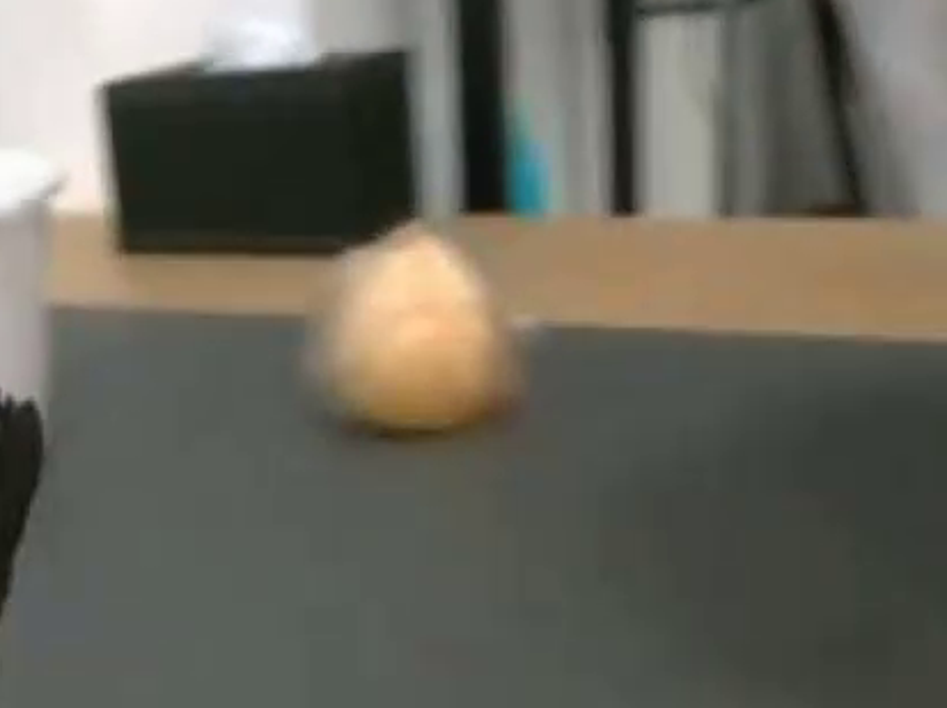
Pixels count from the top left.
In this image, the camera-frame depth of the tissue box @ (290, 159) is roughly 77.5 centimeters.
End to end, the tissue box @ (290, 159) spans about 22.3 centimeters.
